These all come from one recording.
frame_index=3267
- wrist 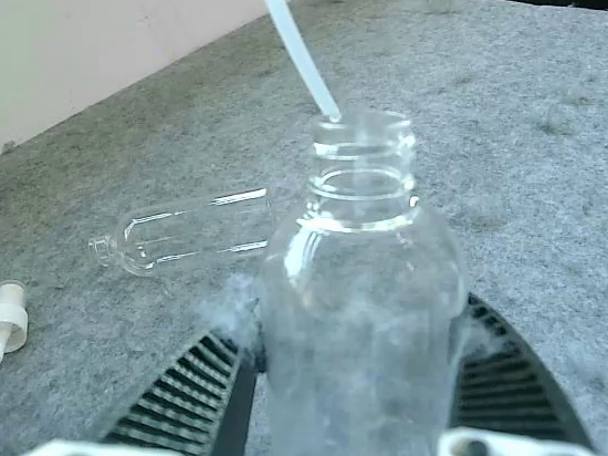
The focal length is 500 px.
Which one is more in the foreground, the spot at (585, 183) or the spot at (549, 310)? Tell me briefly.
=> The spot at (549, 310) is closer.
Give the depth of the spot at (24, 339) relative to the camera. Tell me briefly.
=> Roughly 26.9cm from the viewpoint.
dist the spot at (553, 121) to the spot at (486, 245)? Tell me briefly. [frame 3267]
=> I get 14.9cm.
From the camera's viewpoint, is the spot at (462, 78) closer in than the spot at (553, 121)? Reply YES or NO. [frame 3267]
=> NO
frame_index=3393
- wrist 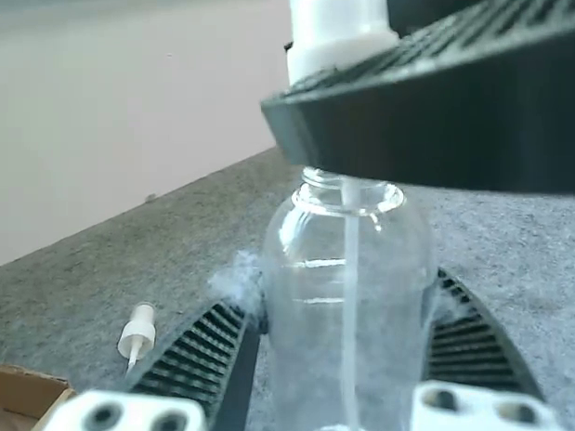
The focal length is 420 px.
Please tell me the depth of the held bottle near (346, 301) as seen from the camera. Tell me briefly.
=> About 10.0cm.
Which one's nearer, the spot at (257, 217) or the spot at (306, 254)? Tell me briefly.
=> The spot at (306, 254), I think.
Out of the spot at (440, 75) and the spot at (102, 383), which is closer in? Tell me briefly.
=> The spot at (440, 75) is closer to the camera.
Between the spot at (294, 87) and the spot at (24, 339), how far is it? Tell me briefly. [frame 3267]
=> They're about 31.5cm apart.
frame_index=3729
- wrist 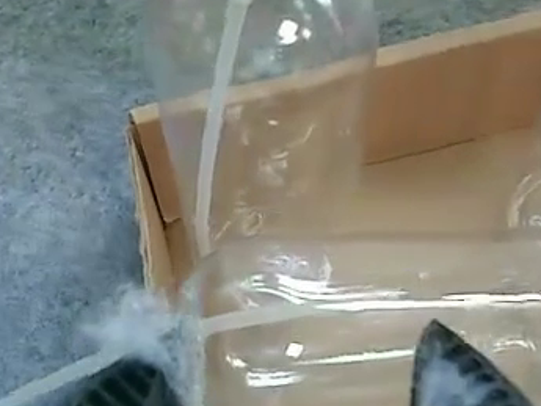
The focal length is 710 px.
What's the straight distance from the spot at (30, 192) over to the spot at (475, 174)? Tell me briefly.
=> Somewhere around 13.2cm.
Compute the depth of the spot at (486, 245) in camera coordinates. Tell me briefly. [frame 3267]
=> It's 28.6cm away.
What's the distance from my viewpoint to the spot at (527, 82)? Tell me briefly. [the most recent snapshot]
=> Approximately 20.0cm.
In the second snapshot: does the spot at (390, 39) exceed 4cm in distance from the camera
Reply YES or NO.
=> YES
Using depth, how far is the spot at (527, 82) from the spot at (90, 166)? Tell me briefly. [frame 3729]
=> That's roughly 12.8cm.
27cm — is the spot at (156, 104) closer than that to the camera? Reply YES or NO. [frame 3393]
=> NO
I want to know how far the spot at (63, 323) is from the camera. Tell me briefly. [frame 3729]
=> Around 18.8cm.
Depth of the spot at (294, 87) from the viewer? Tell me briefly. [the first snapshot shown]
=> Estimated at 47.4cm.
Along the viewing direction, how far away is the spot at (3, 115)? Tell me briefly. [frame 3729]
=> Approximately 23.0cm.
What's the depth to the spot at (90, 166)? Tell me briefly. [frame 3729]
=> Roughly 21.7cm.
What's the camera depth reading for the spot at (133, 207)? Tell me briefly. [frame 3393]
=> I'd say 49.7cm.
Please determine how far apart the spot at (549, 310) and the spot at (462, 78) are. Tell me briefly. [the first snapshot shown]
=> The distance is about 26.2cm.
